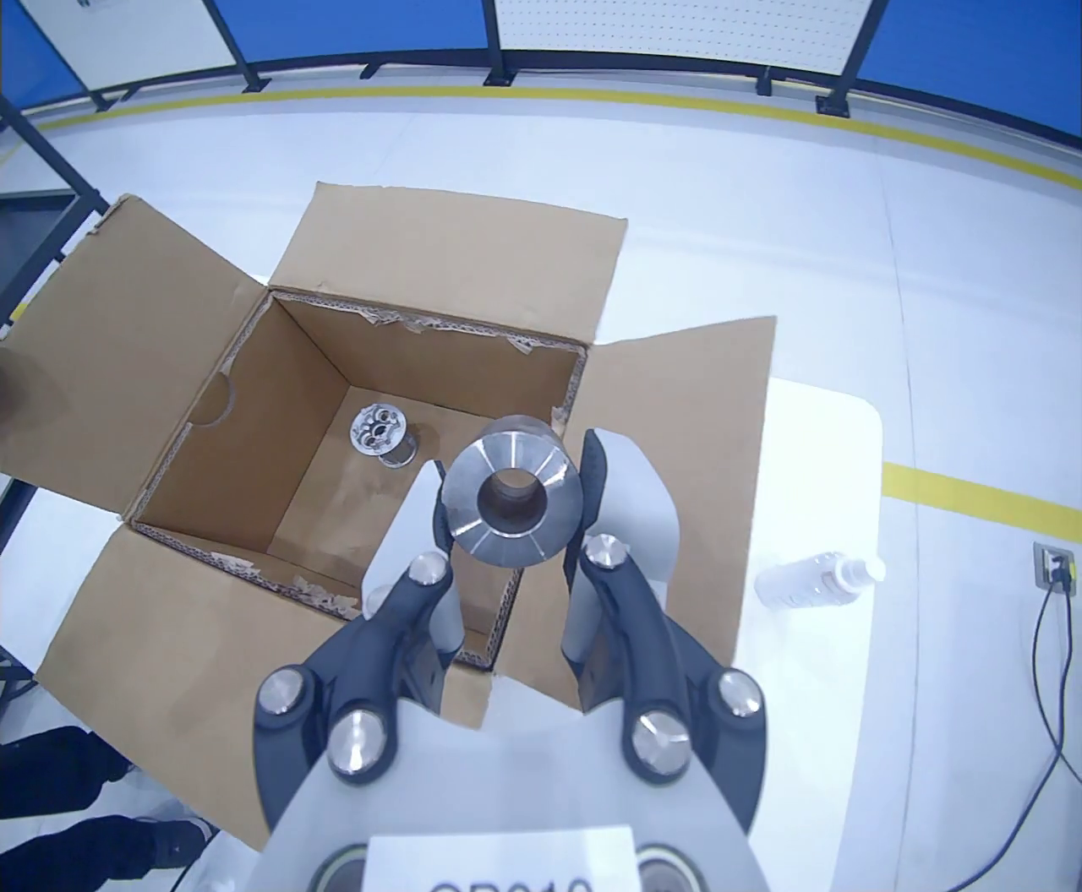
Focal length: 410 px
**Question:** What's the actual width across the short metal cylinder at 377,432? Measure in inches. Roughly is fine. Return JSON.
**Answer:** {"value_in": 3}

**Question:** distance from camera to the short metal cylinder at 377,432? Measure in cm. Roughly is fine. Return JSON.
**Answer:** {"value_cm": 42}

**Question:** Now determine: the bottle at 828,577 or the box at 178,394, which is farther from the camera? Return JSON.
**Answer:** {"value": "box"}

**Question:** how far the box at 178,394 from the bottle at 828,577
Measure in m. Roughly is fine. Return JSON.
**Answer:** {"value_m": 0.53}

